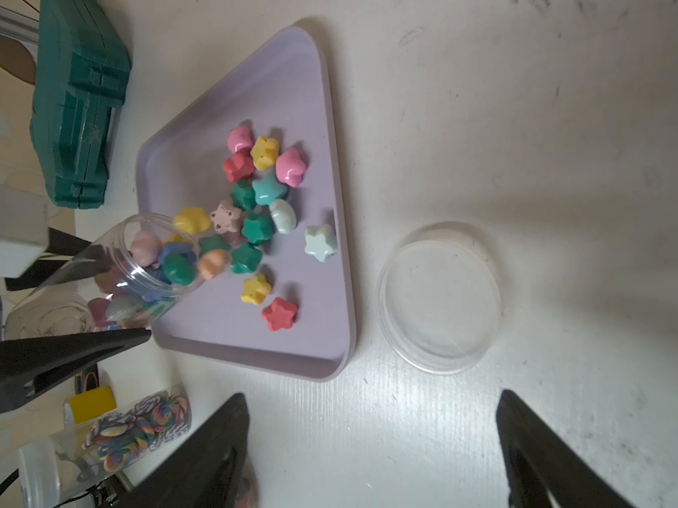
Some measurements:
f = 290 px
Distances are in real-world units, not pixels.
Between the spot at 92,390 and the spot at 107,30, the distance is 51.8 centimeters.
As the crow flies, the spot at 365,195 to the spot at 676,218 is 13.7 centimeters.
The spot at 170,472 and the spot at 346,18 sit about 21.7 centimeters from each other.
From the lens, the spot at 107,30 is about 40.2 centimeters away.
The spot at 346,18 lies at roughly 17.7 centimeters from the camera.
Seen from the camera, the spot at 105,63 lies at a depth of 38.3 centimeters.
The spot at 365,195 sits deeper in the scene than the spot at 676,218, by 8.4 centimeters.
